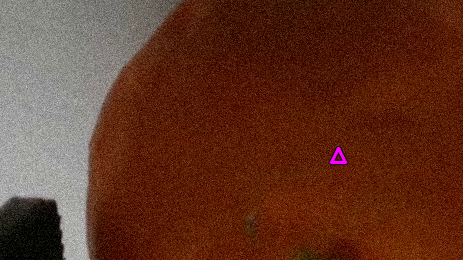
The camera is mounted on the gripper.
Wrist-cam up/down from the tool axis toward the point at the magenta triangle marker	up
